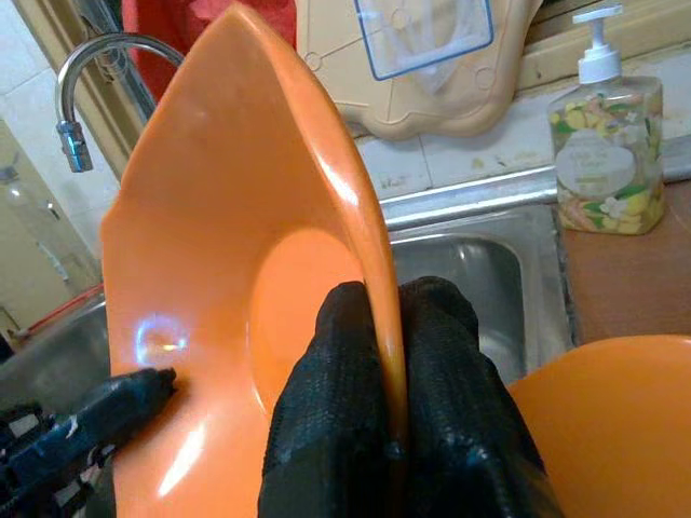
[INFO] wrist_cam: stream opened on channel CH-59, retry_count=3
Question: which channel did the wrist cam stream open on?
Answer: CH-59

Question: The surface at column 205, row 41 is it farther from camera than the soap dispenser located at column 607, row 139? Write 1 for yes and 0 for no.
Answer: 0

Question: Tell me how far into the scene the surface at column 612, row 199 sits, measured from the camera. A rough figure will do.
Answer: 36 cm

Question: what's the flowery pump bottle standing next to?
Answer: It's standing next to the metal sink.

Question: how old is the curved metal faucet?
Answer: Can't tell from a photo.

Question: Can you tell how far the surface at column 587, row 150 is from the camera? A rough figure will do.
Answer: 35 cm

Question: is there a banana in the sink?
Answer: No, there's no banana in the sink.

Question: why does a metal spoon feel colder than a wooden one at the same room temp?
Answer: Metal conducts heat away from your hand faster than wood does.

